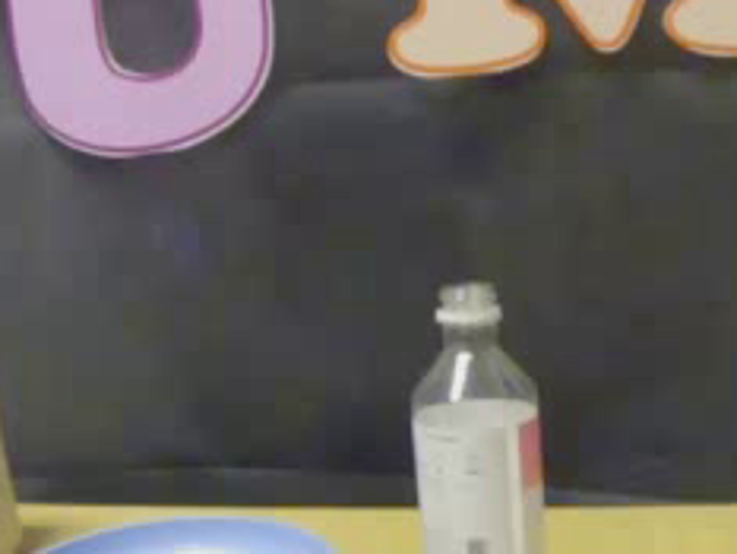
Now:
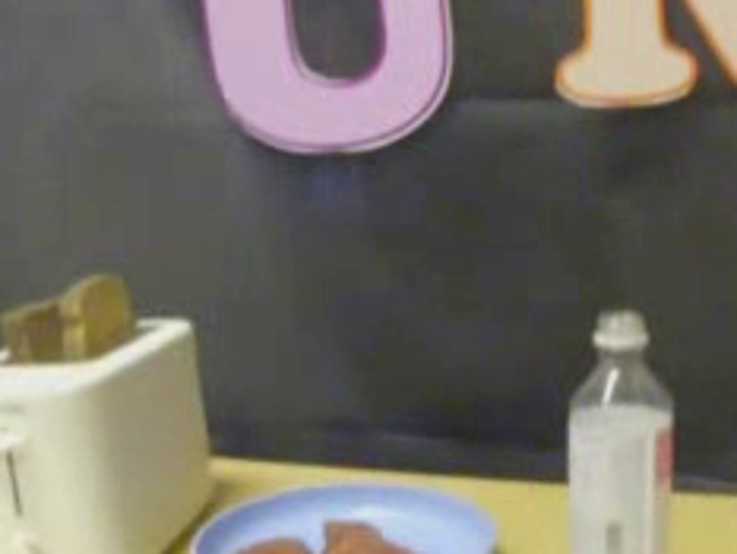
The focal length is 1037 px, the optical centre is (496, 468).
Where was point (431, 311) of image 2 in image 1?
[257, 321]
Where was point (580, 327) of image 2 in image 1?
[422, 310]
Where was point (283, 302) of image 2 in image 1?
[97, 324]
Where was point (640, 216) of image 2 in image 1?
[490, 202]
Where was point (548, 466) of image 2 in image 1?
[401, 485]
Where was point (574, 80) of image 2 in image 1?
[409, 51]
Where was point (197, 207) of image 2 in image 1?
[1, 223]
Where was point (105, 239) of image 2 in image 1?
out of view
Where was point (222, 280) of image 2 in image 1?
[29, 302]
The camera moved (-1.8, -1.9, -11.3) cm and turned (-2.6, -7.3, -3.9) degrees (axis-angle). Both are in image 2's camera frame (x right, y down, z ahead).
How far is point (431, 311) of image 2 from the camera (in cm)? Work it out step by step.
In image 1: (257, 321)
Lens distortion: too large to triangulate
Estimated depth ≈ 93.6 cm
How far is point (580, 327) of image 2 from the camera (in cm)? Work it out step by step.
In image 1: (422, 310)
Lens distortion: too large to triangulate
Estimated depth ≈ 89.7 cm
